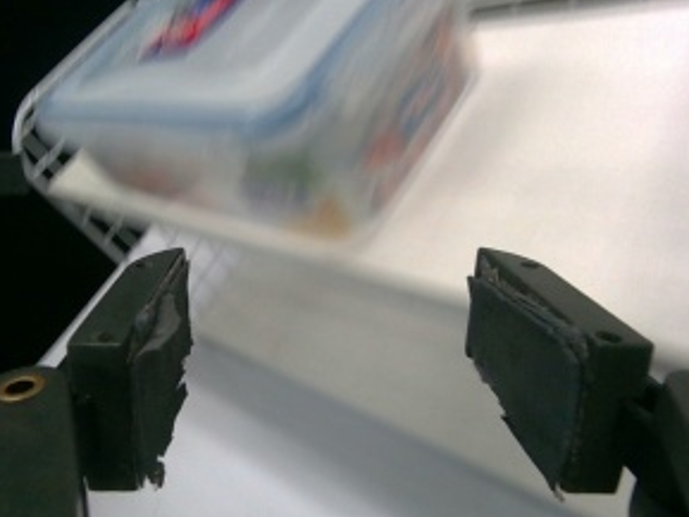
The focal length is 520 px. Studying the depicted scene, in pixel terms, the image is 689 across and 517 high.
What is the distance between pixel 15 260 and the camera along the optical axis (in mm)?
1024

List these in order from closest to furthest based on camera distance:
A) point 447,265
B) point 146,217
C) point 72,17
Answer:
point 447,265 < point 146,217 < point 72,17

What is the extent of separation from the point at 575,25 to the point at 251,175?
0.161 meters

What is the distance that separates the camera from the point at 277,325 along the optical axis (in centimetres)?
44.4

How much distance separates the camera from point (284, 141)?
5.99 inches

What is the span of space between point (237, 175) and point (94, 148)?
0.327ft

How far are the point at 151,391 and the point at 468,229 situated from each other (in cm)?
13.8

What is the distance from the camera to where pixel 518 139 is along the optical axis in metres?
0.208

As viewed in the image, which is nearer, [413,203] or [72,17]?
[413,203]

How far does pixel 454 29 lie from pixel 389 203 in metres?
0.071

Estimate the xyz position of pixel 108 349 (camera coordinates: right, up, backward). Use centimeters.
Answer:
(-3.1, -1.2, -6.5)

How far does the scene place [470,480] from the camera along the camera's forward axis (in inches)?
12.71

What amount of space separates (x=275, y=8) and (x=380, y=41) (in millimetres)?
49

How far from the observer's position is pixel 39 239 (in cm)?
104.9

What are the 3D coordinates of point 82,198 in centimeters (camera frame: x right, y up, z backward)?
(-17.7, 4.0, -33.0)

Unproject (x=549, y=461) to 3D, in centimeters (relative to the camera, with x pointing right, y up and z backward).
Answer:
(3.1, -3.1, -8.2)

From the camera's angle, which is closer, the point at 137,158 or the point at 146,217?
the point at 137,158

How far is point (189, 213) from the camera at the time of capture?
25.6 cm

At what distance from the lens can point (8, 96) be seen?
0.995 metres

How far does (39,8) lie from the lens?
1.010 meters

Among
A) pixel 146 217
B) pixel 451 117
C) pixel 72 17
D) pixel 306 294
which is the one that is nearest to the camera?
pixel 451 117

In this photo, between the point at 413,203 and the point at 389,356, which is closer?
the point at 413,203

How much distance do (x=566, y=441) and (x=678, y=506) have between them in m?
0.014
